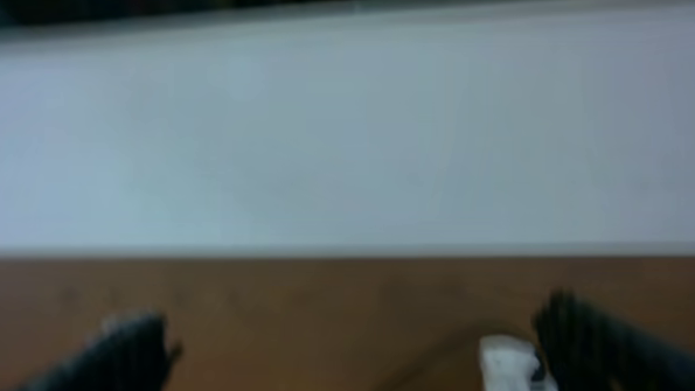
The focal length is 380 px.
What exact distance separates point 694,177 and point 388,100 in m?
0.46

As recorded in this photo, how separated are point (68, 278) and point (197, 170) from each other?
0.31 metres

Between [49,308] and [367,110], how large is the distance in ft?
1.92

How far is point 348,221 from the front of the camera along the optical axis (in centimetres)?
63.4

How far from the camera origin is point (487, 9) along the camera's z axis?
0.47 metres

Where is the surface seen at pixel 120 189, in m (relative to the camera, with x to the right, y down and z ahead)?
(-0.387, -0.010, 0.636)

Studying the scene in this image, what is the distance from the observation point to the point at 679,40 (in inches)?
18.55

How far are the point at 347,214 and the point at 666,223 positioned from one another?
1.627 ft

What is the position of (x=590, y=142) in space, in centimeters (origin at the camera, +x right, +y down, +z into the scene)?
(34.4, -7.4, 54.0)

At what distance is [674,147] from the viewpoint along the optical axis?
53.4 cm

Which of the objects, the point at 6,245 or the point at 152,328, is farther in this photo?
the point at 6,245

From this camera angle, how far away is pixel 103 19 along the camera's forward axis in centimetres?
52.0

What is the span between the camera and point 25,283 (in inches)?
25.38

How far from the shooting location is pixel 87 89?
55.5 cm

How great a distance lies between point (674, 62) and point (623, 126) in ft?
0.30

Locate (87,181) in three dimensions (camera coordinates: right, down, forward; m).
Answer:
(-0.445, -0.024, 0.633)

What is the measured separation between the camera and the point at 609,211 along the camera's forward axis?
590 mm

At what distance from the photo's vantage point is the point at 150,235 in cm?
67.8

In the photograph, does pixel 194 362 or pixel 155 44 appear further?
pixel 155 44

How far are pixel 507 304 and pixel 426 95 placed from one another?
31.3cm

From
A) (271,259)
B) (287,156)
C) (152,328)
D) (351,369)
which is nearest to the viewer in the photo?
(152,328)

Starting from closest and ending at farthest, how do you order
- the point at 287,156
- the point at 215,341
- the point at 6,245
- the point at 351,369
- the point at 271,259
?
the point at 351,369
the point at 215,341
the point at 287,156
the point at 271,259
the point at 6,245

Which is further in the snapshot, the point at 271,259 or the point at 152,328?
the point at 271,259
